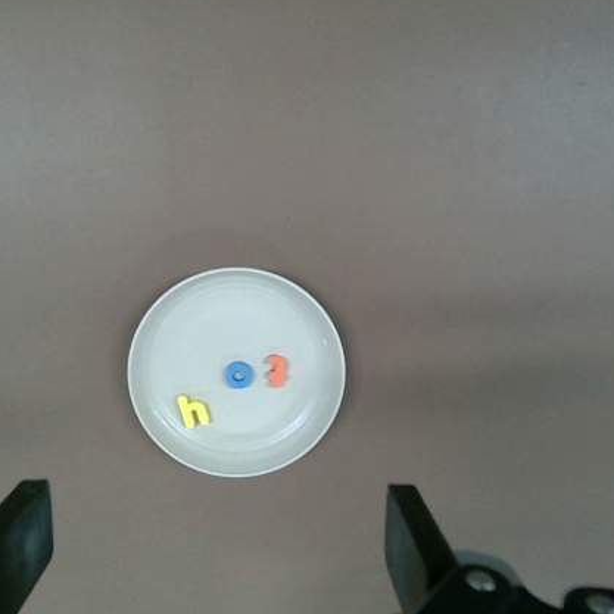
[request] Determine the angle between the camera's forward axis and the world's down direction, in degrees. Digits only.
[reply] 12
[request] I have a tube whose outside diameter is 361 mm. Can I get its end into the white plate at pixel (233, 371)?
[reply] No.
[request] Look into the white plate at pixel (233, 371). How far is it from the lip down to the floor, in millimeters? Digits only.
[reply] 19
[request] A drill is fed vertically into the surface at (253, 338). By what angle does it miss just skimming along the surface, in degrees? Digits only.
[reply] 89
